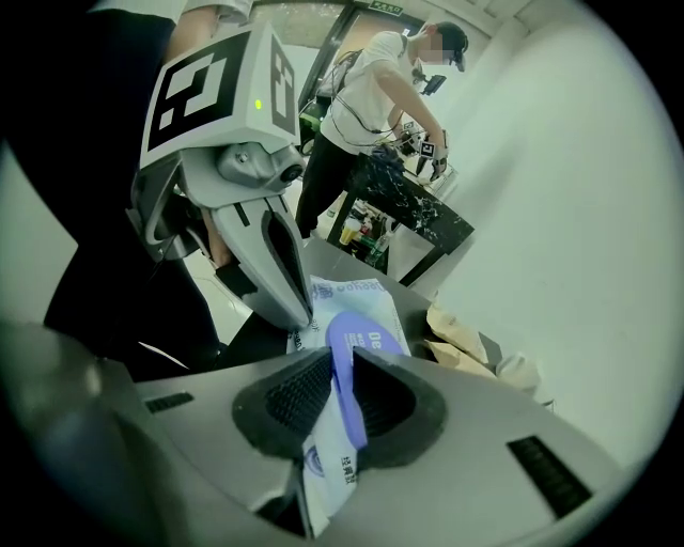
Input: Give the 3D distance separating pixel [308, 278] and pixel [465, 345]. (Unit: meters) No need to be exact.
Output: 0.24
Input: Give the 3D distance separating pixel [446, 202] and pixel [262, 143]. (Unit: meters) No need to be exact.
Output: 1.01
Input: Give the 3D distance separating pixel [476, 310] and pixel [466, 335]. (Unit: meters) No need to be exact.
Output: 0.28
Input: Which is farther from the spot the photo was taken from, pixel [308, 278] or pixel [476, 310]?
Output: pixel [476, 310]
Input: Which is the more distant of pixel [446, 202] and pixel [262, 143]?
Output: pixel [446, 202]
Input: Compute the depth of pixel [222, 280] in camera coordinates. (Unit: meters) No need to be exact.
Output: 0.08
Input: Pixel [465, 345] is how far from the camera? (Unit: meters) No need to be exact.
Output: 0.19
